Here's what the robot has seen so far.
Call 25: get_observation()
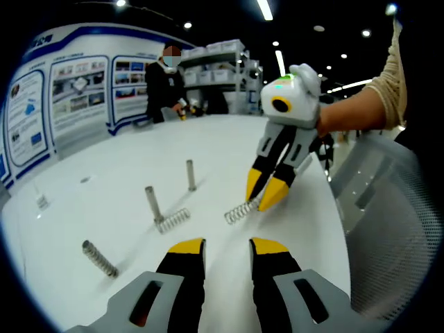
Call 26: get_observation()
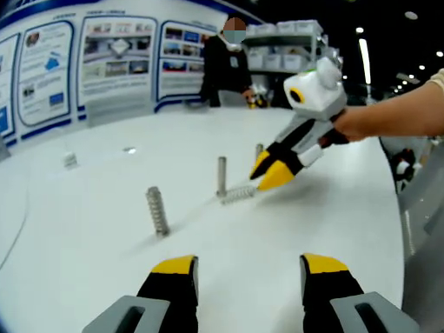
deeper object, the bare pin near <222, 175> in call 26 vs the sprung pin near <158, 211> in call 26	the bare pin
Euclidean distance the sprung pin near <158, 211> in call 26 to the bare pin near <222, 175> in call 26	107 mm
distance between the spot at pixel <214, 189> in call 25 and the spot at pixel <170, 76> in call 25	1519 mm
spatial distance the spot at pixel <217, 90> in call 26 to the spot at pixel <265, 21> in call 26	2921 mm
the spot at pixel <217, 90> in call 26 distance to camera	1453 mm
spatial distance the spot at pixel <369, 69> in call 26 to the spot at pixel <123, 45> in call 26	5888 mm
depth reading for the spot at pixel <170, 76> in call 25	1254 mm
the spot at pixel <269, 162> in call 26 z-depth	264 mm
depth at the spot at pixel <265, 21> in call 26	2888 mm
